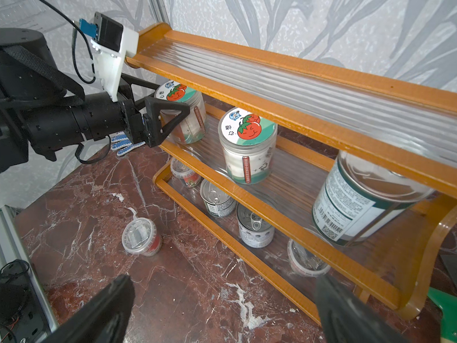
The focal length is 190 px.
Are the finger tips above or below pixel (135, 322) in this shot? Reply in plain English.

The finger tips appear above pixel (135, 322) in the shot.

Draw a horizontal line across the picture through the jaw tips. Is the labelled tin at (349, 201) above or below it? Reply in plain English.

In the picture, the labelled tin at (349, 201) is above the jaw tips.

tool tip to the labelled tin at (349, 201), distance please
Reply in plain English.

The labelled tin at (349, 201) is located 15 cm from the end effector's fingertips.

